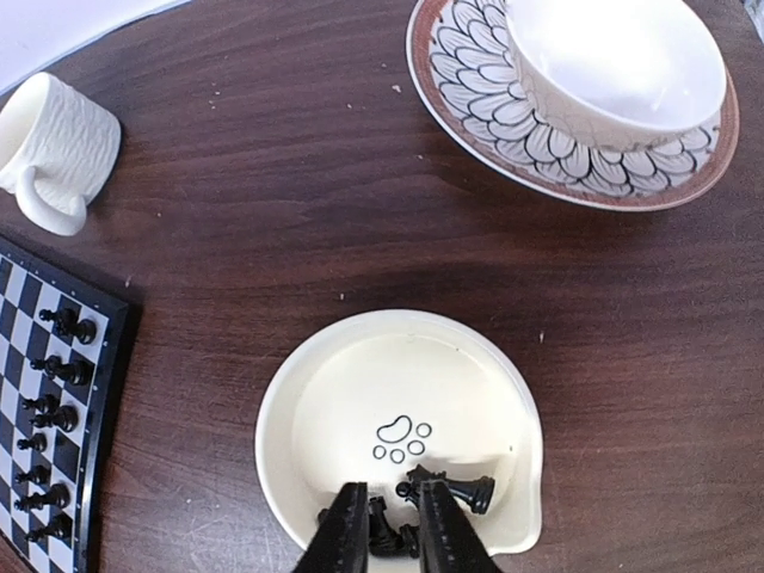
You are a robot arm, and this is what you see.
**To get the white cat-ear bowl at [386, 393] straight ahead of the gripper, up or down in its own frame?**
Down.

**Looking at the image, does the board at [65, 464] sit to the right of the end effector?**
No.

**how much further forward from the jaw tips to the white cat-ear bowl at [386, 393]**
About 9.2 cm.

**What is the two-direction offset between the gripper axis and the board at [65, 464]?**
Left: 23.5 cm, then down: 11.6 cm.

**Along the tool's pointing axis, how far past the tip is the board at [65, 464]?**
About 7.4 cm.

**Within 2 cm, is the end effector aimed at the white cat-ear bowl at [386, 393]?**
No.

